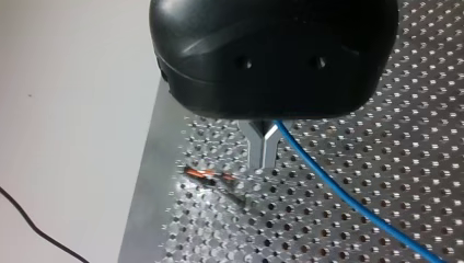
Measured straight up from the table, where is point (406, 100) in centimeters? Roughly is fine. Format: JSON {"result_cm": 0}
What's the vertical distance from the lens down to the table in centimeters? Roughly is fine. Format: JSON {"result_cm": 38}
